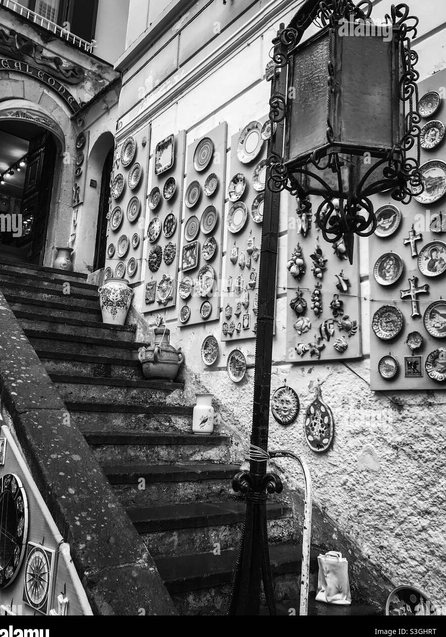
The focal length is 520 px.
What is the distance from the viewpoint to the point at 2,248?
34.1ft

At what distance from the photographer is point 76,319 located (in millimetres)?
4838

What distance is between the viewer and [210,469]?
11.1 ft

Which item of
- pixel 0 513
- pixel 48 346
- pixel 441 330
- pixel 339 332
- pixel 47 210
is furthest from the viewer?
pixel 47 210

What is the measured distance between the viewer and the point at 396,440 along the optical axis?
2821 millimetres

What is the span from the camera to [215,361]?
4262 millimetres

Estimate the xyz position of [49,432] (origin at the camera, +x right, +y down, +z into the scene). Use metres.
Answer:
(-0.70, 0.46, 2.10)

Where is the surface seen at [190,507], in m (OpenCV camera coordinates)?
(-0.18, 1.08, 2.99)

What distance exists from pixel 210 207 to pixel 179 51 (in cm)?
213

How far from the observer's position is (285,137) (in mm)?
1882

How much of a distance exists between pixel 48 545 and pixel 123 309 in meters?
3.66

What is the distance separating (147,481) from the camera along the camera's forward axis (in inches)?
120

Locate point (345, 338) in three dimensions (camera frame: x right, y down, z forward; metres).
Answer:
(0.74, 0.12, 3.17)

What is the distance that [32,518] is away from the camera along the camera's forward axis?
1.91 metres

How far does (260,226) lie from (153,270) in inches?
64.2

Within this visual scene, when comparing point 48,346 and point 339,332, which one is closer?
point 339,332

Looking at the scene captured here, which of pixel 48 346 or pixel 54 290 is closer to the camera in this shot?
pixel 48 346

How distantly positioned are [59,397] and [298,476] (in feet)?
5.82

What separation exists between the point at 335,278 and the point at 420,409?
0.98 m

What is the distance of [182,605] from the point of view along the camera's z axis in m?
2.33

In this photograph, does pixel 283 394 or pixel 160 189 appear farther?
pixel 160 189

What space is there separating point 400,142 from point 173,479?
2311 mm
